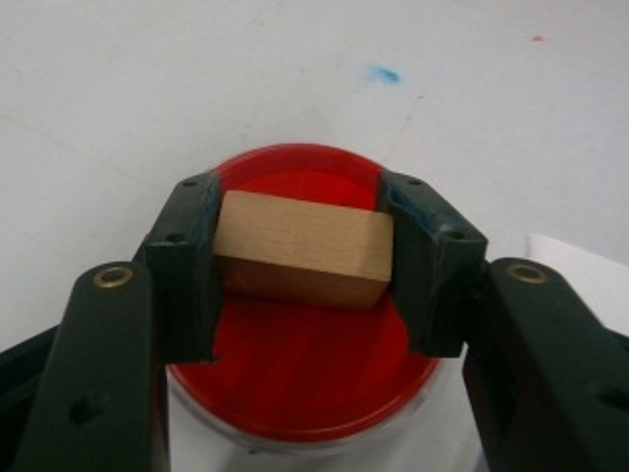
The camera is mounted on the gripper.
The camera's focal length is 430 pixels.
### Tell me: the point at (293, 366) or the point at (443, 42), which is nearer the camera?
The closer one is the point at (293, 366).

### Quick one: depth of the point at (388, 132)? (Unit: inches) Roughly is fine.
The depth is 6 inches.

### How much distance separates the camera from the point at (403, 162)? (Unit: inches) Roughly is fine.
I'd estimate 5 inches.

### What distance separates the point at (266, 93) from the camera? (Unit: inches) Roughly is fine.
Its depth is about 6 inches.

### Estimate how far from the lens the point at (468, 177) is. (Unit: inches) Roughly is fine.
Depth: 5 inches.

